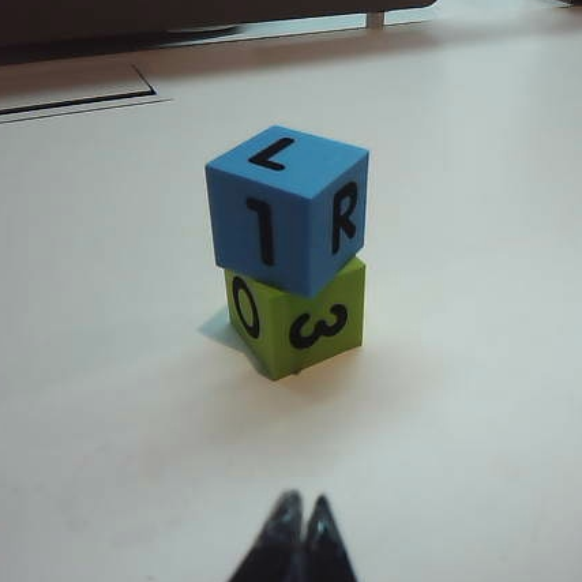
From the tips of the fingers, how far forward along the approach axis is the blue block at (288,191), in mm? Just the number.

158

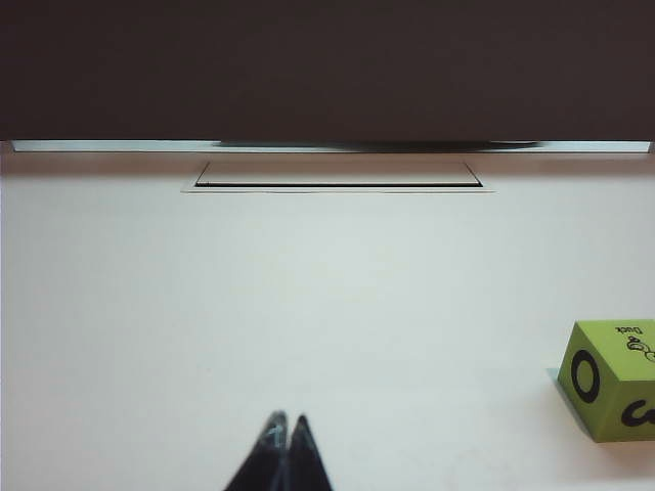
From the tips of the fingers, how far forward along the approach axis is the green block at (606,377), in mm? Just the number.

130

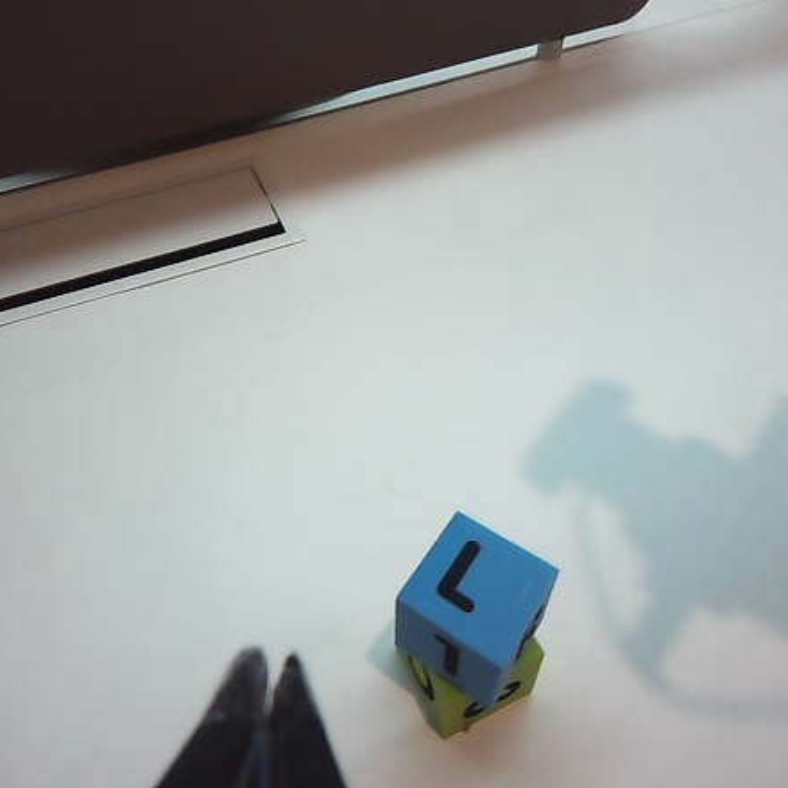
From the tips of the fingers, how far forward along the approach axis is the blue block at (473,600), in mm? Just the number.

182

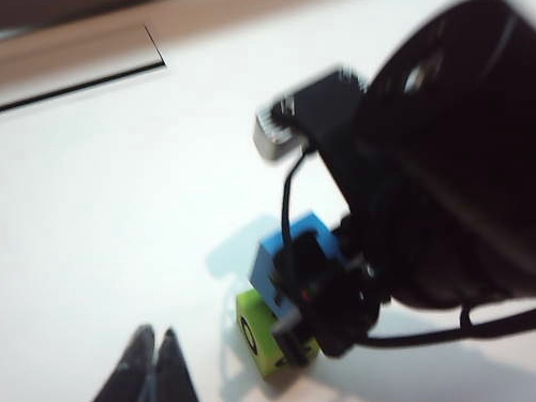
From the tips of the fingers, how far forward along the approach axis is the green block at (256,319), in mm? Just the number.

196

